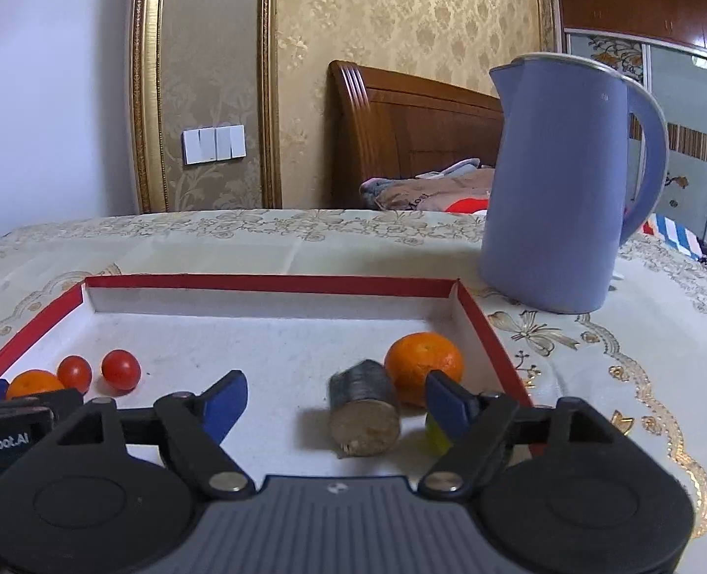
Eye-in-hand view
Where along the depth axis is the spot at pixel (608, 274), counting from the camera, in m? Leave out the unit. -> 0.302
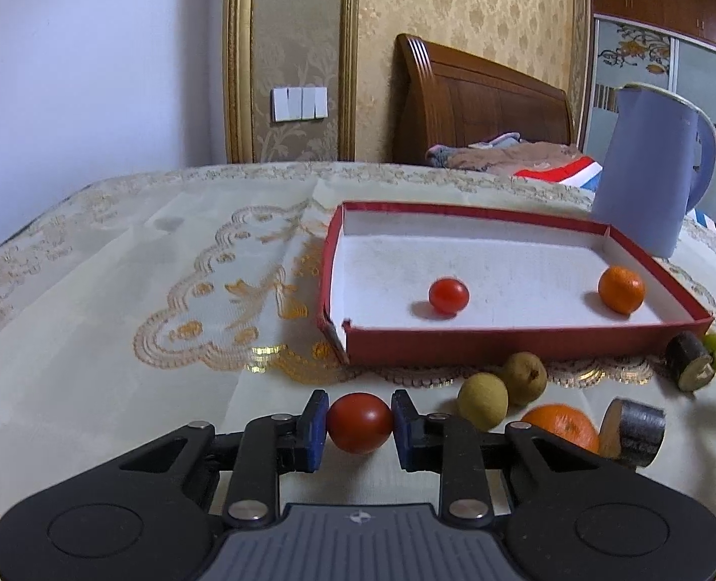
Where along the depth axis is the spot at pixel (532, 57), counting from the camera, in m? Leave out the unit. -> 1.776
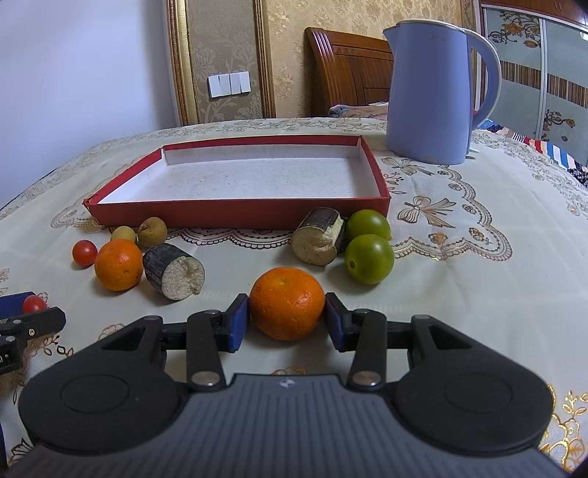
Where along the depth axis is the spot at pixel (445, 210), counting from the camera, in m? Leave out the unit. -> 0.256
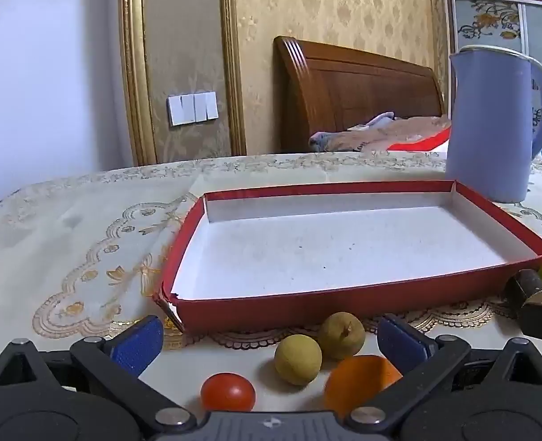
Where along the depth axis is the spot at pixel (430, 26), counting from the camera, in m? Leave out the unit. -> 2.307
